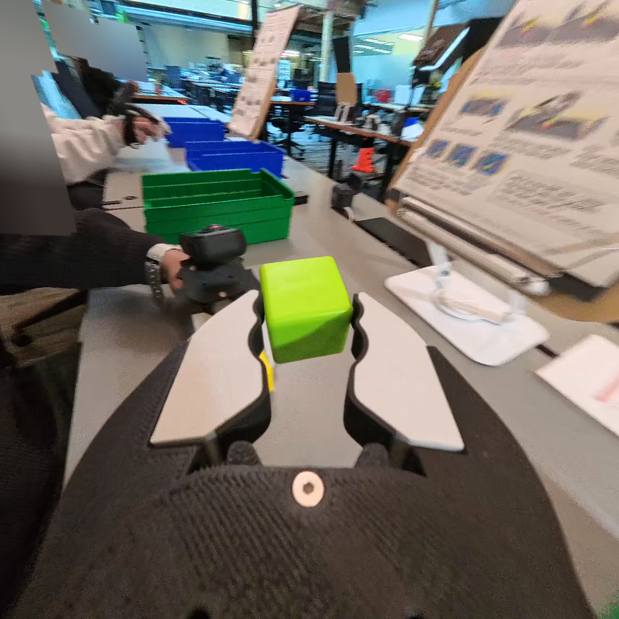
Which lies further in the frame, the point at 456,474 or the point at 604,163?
the point at 604,163

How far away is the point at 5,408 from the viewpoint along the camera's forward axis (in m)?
0.269

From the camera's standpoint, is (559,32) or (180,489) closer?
(180,489)

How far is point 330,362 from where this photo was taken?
1.142 ft

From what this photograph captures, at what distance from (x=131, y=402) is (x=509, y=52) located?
1.656 feet

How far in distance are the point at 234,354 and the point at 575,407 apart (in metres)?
0.436

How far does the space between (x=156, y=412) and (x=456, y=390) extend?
0.276 ft

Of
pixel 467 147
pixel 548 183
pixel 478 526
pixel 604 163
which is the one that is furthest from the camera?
pixel 467 147

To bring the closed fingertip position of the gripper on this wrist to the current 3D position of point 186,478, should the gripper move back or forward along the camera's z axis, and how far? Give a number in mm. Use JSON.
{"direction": "back", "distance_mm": 94}

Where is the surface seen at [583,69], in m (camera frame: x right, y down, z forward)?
(0.270, -0.237, 0.257)

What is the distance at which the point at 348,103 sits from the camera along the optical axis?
8.014ft

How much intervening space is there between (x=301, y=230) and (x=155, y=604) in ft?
2.149

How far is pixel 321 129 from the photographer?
297.0cm

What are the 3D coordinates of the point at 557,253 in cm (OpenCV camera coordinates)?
(24.2, -5.4, 25.3)

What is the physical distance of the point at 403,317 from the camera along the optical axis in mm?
426

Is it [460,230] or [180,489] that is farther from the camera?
[460,230]

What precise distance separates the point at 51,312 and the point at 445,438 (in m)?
1.653

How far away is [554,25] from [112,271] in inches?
23.48

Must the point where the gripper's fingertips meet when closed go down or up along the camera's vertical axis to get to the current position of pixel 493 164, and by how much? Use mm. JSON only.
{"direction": "up", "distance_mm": 163}

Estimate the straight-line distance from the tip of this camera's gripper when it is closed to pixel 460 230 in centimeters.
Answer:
27.6

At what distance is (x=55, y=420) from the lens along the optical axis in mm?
320

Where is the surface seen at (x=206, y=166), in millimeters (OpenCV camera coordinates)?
(-314, -436, 794)

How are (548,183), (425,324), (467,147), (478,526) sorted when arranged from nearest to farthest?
(478,526)
(548,183)
(467,147)
(425,324)

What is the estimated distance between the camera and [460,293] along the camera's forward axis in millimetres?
467

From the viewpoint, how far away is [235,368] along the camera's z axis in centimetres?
8.3

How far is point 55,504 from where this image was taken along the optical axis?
258 mm

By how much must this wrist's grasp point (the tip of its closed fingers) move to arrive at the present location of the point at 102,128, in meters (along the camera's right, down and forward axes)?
(-0.680, -0.587, 0.706)
